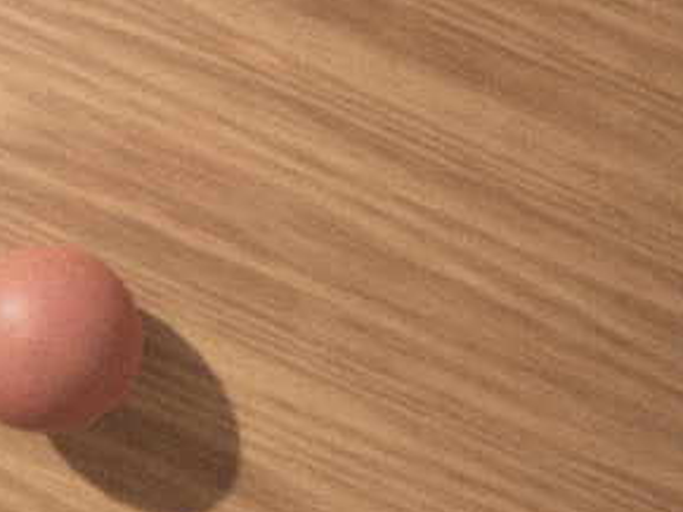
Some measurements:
> Figure out whether the ball at pixel (46, 340) or the surface at (69, 36) is nearer the camera.
The ball at pixel (46, 340)
> What's the depth of the surface at (36, 81) in this frame?
About 15.6 centimeters
> The surface at (161, 277) or the surface at (50, 296), which one's closer?
The surface at (50, 296)
> what is distance of the surface at (142, 215) to the camera
About 16.1 centimeters
> What's the depth to the surface at (618, 79)?
About 19.2 centimeters
> What's the range from the camera to the surface at (121, 29)?
About 16.2 centimeters
